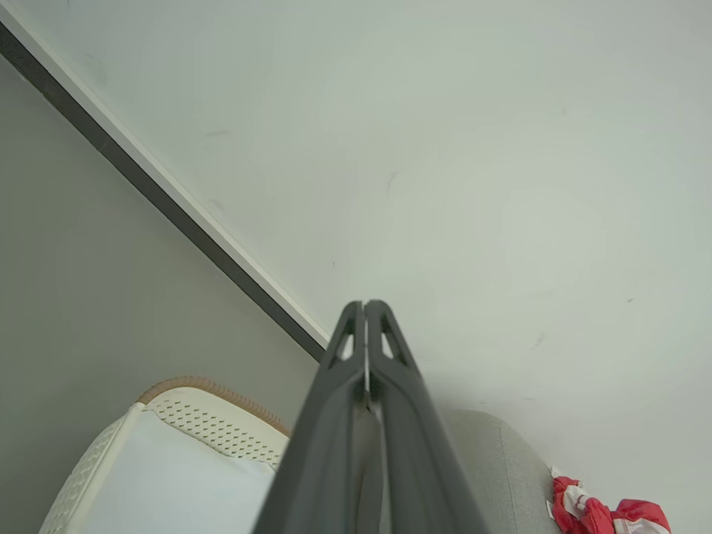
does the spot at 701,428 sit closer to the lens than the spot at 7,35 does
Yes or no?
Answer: No
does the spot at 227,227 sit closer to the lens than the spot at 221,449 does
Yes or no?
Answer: No
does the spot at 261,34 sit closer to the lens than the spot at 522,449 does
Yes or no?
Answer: Yes
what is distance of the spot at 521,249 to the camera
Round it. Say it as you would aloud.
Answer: Sixty centimetres
